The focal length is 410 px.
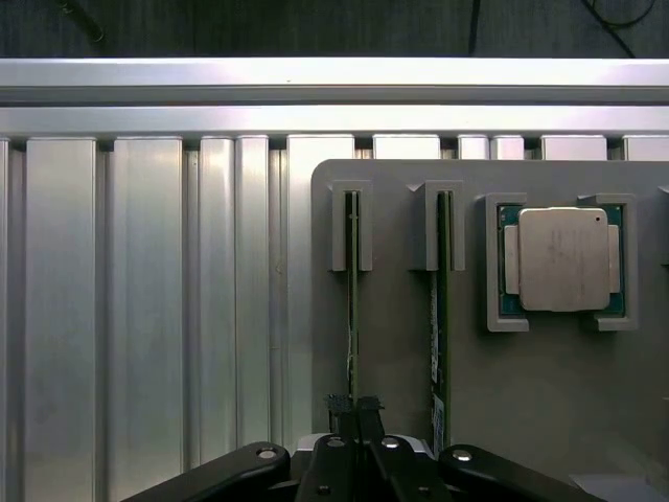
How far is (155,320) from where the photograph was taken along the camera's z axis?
186 millimetres

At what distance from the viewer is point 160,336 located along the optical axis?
0.610 ft

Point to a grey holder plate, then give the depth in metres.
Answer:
[397,209], 0.182 metres

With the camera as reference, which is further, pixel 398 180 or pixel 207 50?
pixel 207 50

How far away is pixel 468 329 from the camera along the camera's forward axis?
18.0 cm

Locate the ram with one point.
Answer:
[351, 314]

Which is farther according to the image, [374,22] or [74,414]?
[374,22]

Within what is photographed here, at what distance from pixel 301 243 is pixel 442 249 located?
0.206 feet

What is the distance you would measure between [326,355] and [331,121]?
10.6 centimetres

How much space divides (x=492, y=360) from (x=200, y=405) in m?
0.133

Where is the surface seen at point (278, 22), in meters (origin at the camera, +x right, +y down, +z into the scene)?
(-0.139, -0.590, 1.033)

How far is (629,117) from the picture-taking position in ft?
0.637

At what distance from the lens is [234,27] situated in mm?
1027

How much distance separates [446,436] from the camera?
156 mm

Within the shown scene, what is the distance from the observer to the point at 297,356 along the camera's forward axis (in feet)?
0.607

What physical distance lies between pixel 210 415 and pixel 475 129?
0.590 ft

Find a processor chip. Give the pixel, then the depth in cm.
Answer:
(562, 259), 16.9 cm

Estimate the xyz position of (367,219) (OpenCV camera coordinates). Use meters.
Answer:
(0.013, -0.014, 0.160)

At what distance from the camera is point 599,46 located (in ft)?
3.512
